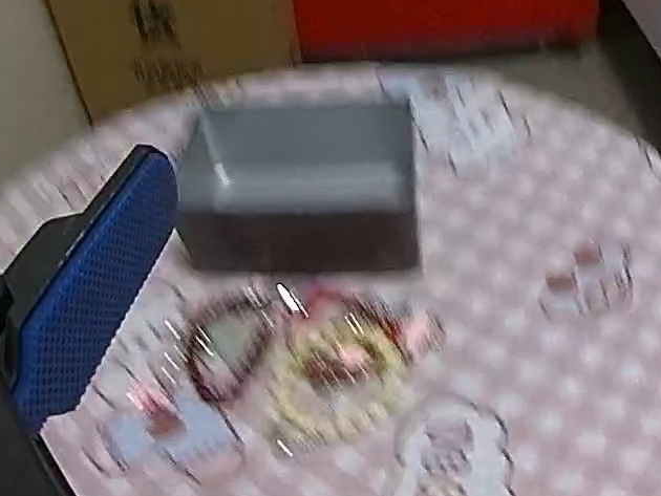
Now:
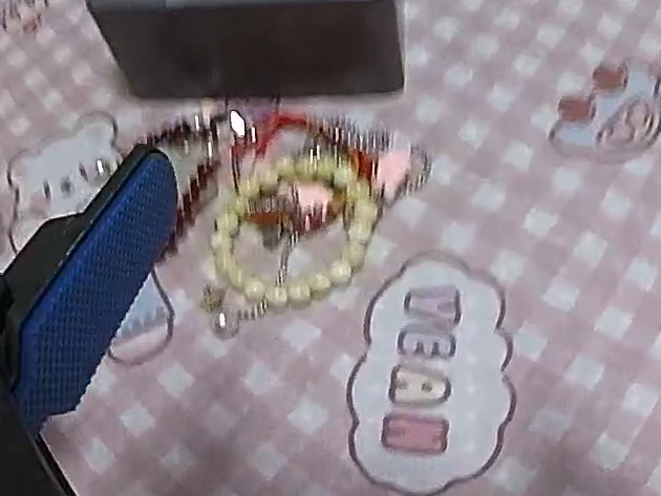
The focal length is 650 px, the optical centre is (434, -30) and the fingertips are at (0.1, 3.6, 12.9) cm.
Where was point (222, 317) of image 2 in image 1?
[283, 445]
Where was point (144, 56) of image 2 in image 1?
[207, 244]
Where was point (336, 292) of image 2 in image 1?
[374, 426]
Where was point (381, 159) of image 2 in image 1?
[406, 327]
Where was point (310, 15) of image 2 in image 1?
[346, 218]
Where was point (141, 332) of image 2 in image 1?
[213, 455]
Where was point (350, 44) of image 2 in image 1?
[377, 235]
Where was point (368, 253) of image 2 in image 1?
[399, 397]
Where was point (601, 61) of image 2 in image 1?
[582, 242]
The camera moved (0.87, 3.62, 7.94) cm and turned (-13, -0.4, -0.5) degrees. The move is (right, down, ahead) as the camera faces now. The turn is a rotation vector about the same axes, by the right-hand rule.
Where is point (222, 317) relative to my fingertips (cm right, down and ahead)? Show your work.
Match in image 1: (283, 445)
Lens distortion: too large to triangulate
Estimated depth ≈ 22.2 cm
Right of the camera ≈ -8.4 cm
Down from the camera ≈ 13.8 cm
From the fingertips = (right, down, depth) − fingertips = (-8.4, 13.8, 22.2) − (0.1, 3.6, 12.9) = (-8.5, 10.2, 9.3) cm
Between the fingers? no
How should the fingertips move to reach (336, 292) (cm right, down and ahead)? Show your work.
Match in image 1: (374, 426)
Lens distortion: too large to triangulate
Estimated depth ≈ 23.3 cm
Right of the camera ≈ -3.9 cm
Down from the camera ≈ 12.7 cm
From the fingertips = (right, down, depth) − fingertips = (-3.9, 12.7, 23.3) − (0.1, 3.6, 12.9) = (-4.0, 9.1, 10.4) cm
Between the fingers? no
